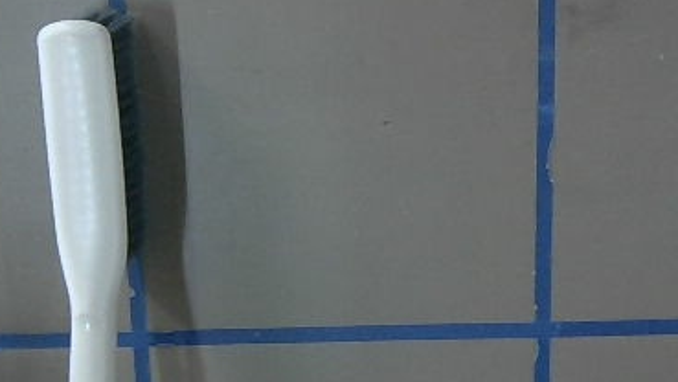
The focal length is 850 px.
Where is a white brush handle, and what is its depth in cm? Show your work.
Position in the image: (76, 57)
Edge pixels: (63, 264), (124, 261)
Apparent size = √((124 − 63)² + (264 − 261)²) = 61 px
Actual size ≈ 3.2 cm
Distance from the camera = focal length × actual size ÷ apparent size = 850 × 3.2 ÷ 61 = 44.6 cm
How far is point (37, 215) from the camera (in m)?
0.506
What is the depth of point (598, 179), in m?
0.498
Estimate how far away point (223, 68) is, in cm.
49.0
